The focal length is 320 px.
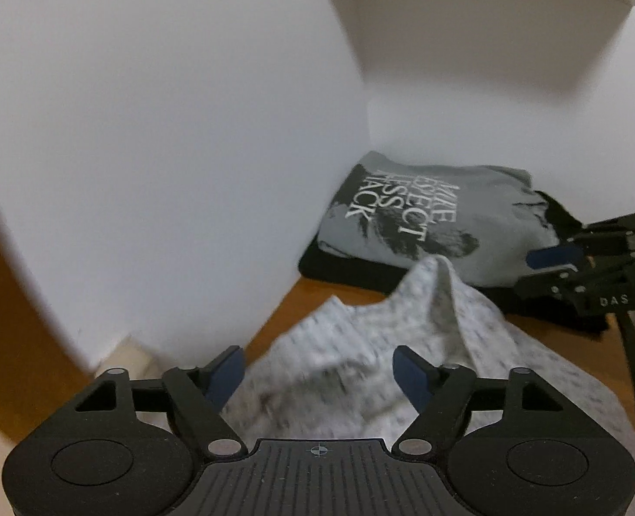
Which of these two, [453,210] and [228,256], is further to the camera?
[453,210]

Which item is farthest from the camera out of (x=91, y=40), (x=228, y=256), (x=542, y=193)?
(x=542, y=193)

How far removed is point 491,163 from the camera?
0.554m

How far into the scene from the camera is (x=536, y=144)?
1.607 ft

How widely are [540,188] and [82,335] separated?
0.721 meters

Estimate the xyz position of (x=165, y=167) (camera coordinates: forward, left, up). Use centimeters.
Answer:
(21.0, 10.9, 6.6)

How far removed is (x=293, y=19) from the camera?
1.005 ft

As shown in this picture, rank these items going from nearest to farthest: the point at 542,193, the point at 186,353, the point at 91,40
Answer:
the point at 91,40 < the point at 186,353 < the point at 542,193

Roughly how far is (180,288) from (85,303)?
3.38 inches

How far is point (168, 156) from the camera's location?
0.690ft

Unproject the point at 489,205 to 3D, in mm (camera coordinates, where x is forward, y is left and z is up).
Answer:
(430, -253, 80)

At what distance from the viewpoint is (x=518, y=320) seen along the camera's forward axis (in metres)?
0.303

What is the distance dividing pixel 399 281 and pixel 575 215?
1.584 feet

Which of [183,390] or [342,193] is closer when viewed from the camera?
[183,390]

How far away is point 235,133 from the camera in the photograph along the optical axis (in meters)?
0.271

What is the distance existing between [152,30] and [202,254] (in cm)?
18.6

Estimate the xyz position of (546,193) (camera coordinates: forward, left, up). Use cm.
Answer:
(52.9, -45.9, 13.6)

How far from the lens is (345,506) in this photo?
0.043 metres

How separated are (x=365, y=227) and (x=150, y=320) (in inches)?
11.63

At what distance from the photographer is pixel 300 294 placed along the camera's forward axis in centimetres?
38.2

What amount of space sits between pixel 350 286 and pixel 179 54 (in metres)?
0.300

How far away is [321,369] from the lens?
0.840 feet
